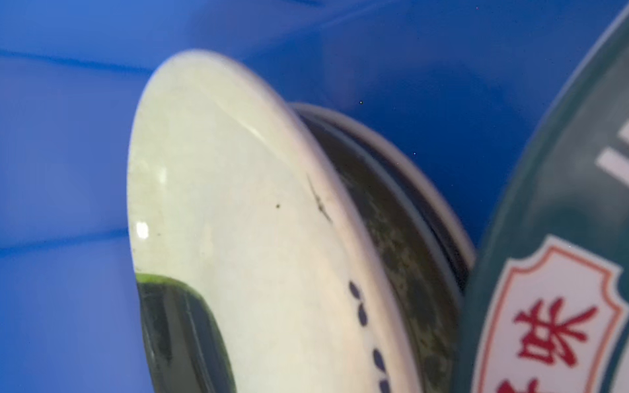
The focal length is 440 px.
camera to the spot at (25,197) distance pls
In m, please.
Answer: 0.175 meters
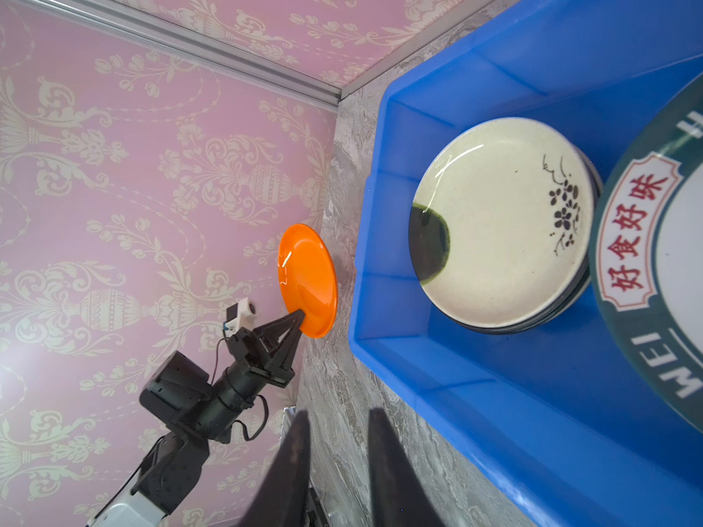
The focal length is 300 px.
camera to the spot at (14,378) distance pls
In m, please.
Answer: 0.511 meters
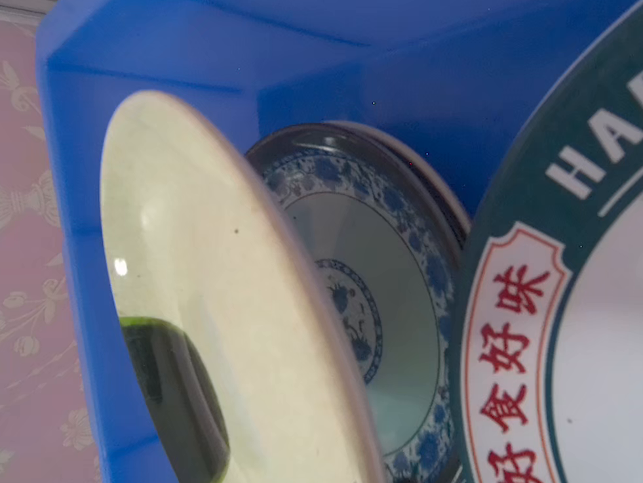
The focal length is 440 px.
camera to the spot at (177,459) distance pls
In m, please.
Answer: 0.187 meters
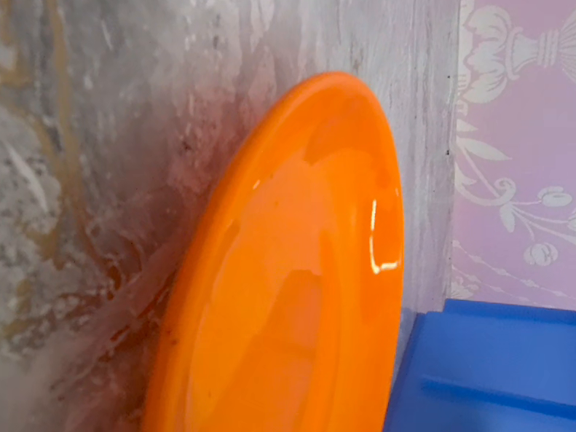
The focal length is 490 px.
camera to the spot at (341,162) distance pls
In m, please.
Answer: 0.148 meters
